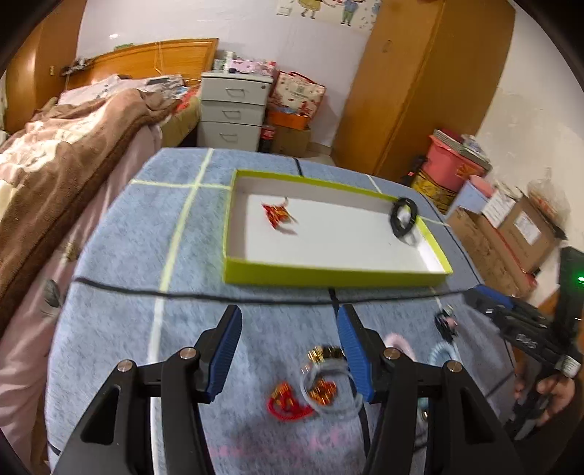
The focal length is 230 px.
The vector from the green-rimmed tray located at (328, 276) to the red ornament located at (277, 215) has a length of 100 millimeters.
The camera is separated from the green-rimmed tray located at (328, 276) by 198 millimeters.
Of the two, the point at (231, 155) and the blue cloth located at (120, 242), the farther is the point at (231, 155).
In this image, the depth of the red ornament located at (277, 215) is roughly 256 millimeters.
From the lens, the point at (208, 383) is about 63 millimeters away.
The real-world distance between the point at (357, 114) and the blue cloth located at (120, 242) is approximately 1550 millimeters.
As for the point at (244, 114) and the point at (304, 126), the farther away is the point at (304, 126).
